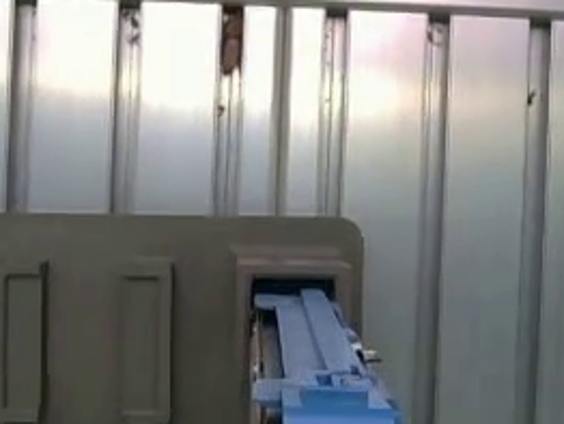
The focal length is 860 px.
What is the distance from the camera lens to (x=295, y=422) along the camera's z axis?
13.2 centimetres

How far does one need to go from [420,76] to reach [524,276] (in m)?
0.088

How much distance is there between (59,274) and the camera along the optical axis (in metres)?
0.317

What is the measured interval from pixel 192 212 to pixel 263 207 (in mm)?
27

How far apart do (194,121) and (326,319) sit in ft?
0.456

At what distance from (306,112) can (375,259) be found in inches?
2.47

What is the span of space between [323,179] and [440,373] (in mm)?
88

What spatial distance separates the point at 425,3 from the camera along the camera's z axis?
1.082 ft

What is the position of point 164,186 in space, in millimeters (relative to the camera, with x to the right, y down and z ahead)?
(-45, -10, 329)

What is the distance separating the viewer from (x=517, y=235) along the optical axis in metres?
0.336

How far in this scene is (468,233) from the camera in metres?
0.335

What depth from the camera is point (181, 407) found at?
32.1 centimetres

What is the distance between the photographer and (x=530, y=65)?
33.8 cm

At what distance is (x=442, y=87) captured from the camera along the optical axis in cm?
33.6

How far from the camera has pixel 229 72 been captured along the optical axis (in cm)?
33.2

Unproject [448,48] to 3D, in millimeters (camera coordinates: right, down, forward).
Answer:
(65, -64, 332)

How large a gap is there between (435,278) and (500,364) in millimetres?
42

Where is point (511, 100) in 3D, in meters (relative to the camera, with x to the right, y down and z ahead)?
(0.089, -0.044, 0.334)
